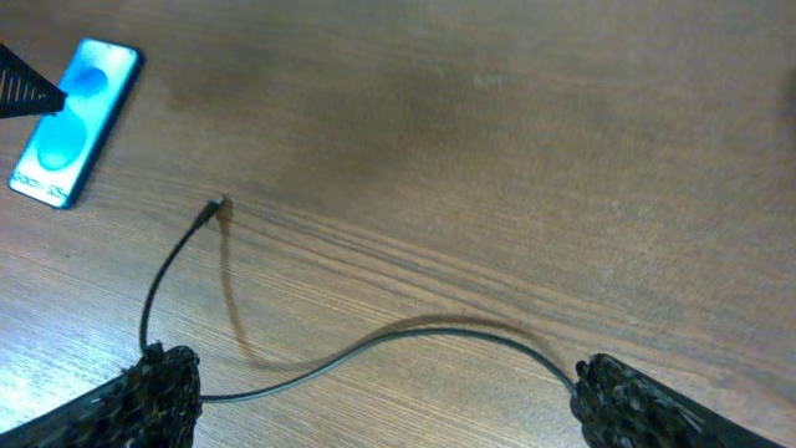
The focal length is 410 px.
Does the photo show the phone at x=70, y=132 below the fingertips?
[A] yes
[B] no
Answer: [B]
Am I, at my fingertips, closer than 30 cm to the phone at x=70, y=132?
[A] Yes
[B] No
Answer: [B]
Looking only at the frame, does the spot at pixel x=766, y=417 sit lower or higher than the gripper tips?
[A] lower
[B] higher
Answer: [A]
